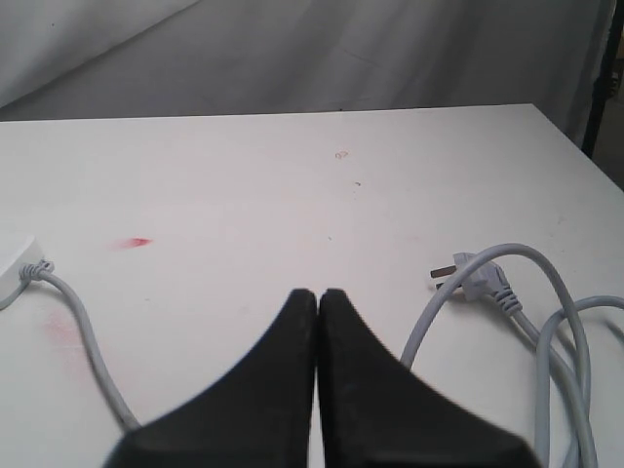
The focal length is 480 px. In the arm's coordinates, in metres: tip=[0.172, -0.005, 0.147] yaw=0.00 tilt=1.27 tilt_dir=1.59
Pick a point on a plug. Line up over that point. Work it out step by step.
Plug: at (473, 278)
Where the gripper would land: below the image
Gap right in the image ≈ 0.110 m
Gap up in the image ≈ 0.167 m
Image right, in the arm's axes = (cos(yaw), sin(yaw)) = (cos(0.00), sin(0.00)) = (1.000, 0.000)
Image up, in the arm's axes = (-sin(yaw), cos(yaw)) = (0.000, 1.000)
Move = gap right × image right + gap up × image up = 0.110 × (1.000, 0.000) + 0.167 × (0.000, 1.000) = (0.110, 0.167) m
New position = tip + move = (0.172, -0.005) + (0.110, 0.167) = (0.282, 0.162) m
Length of the move = √(0.110² + 0.167²) = 0.200 m
Lined up to begin with (within 0.02 m)? 0.200 ≥ 0.02, so no
